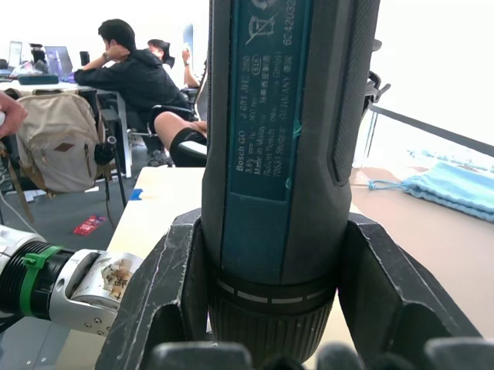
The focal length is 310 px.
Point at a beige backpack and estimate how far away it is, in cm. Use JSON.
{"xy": [54, 143], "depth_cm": 112.3}
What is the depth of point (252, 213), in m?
0.067
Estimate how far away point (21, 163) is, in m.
1.148
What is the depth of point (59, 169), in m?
1.186
